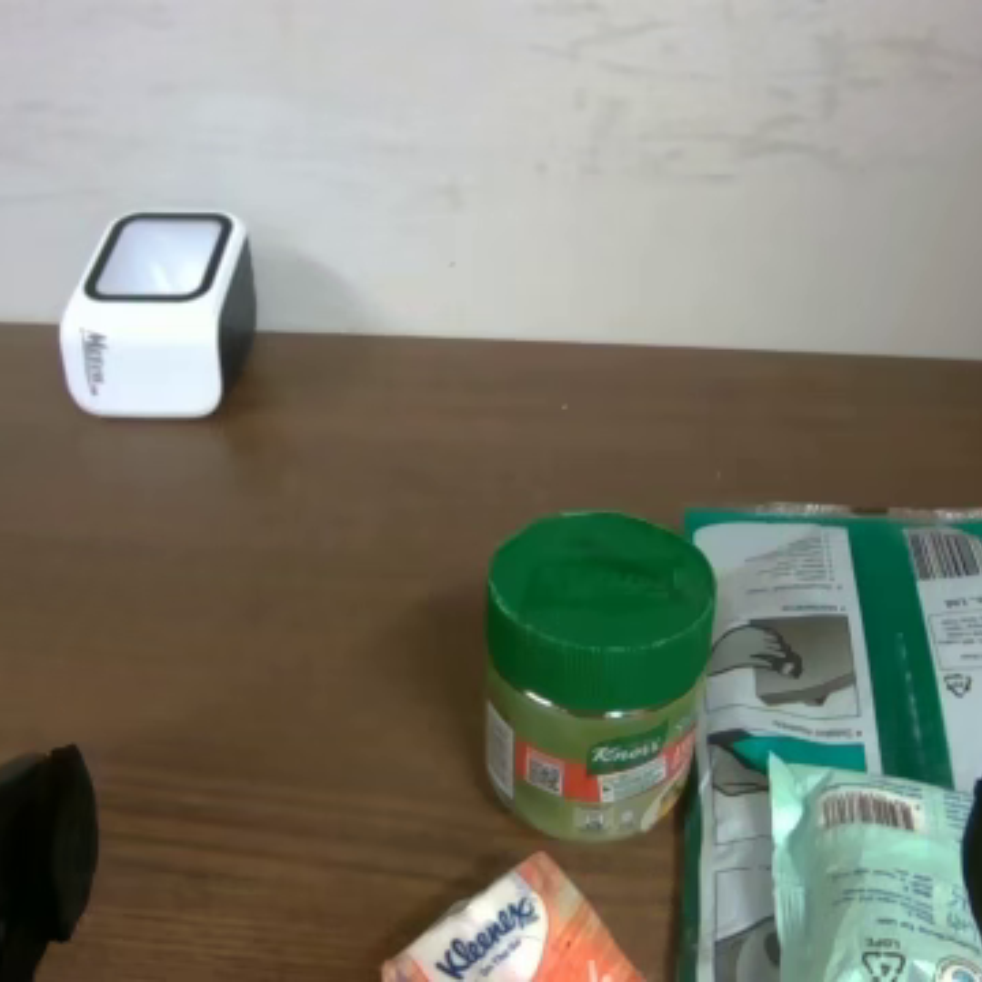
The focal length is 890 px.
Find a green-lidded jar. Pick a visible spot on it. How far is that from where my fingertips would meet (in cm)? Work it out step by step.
Where the fingertips would meet: at (505, 812), depth ~ 9.5 cm
Green-lidded jar: at (604, 585), depth ~ 25.1 cm
Ahead = object depth - fingertip depth = 25.1 - 9.5 = 15.6 cm
Right of the fingertips ~ 2.7 cm
Down from the fingertips ~ -0.7 cm
Straight-line distance = sqrt(ahead**2 + right**2 + down**2) = sqrt(15.6**2 + 2.7**2 + (-0.7)**2) = 15.8 cm
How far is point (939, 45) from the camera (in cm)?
51.4
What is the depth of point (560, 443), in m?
0.496
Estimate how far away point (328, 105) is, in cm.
55.7
